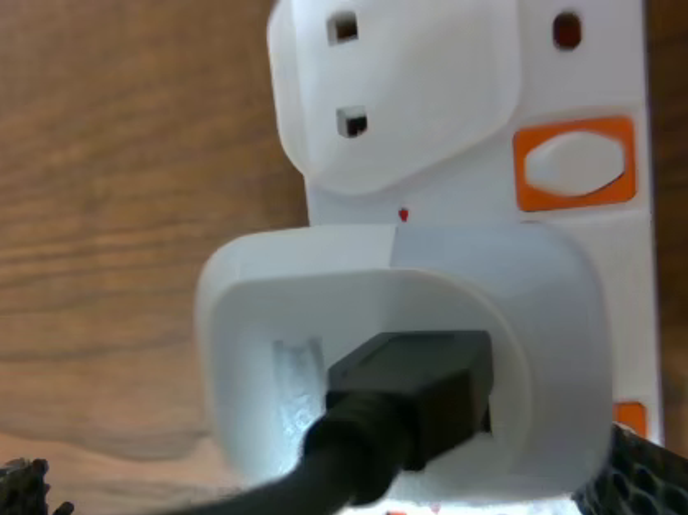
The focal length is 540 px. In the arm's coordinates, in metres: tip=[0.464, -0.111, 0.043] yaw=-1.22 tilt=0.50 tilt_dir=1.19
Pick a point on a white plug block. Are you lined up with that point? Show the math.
White plug block: at (397, 68)
Going straight down, the gripper lands at: (290, 489)
Error right in the picture ≈ 0.012 m
Error up in the picture ≈ 0.077 m
Picture right, in the arm's axes = (cos(yaw), sin(yaw)) = (cos(-1.22), sin(-1.22)) = (0.344, -0.939)
Picture up, in the arm's axes = (-sin(yaw), cos(yaw)) = (0.939, 0.344)
Move = error right * picture right + error up * picture up = 0.012 * (0.344, -0.939) + 0.077 * (0.939, 0.344) = (0.076, 0.015) m
New position = tip + move = (0.464, -0.111) + (0.076, 0.015) = (0.540, -0.096) m
Distance to move = sqrt(0.076^2 + 0.015^2) = 0.077 m
Lined up (within 0.02 m)? 0.077 >= 0.02, so no
